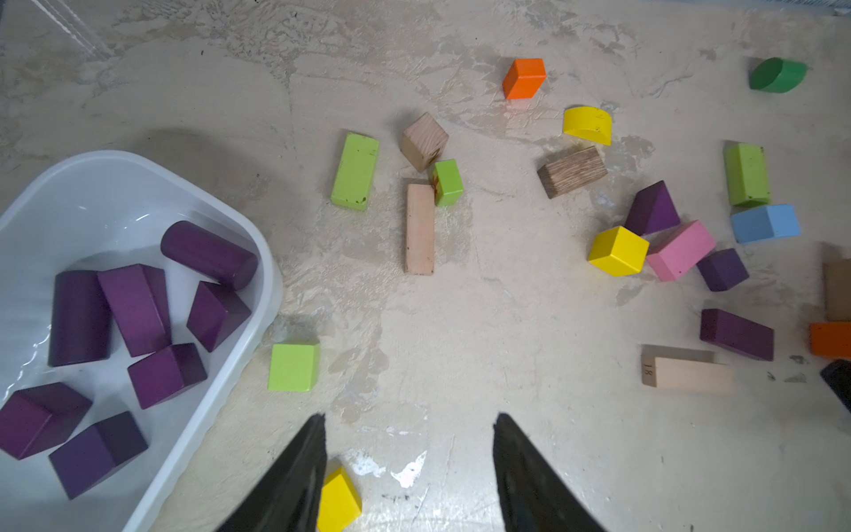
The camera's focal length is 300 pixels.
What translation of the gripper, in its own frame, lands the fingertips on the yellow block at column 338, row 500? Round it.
left 5 cm / down 15 cm / forward 5 cm
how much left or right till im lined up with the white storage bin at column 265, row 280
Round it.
left 9 cm
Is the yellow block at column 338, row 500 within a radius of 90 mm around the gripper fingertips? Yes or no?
no
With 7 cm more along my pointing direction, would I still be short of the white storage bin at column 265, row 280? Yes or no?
yes
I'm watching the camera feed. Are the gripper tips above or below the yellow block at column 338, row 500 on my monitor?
above
